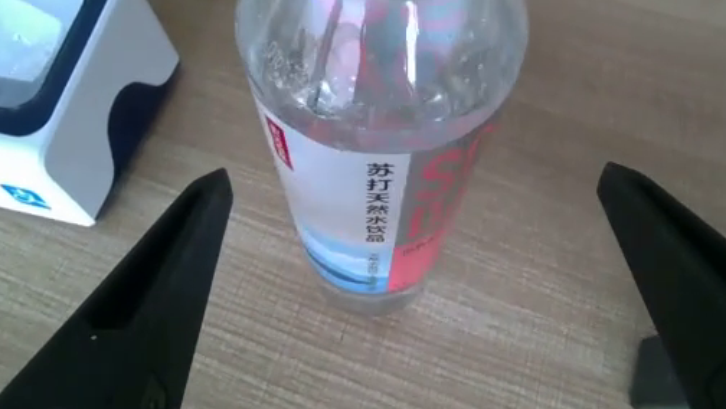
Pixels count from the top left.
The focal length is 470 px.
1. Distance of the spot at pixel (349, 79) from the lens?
around 78 millimeters
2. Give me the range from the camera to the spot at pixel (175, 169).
around 255 millimeters
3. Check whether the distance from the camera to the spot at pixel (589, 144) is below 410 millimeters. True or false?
true
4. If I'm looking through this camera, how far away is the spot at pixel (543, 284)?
around 231 millimeters
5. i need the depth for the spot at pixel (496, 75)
around 84 millimeters
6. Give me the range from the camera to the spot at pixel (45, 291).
around 230 millimeters
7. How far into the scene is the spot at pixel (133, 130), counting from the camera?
around 246 millimeters
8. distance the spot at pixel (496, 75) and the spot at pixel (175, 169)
around 211 millimeters
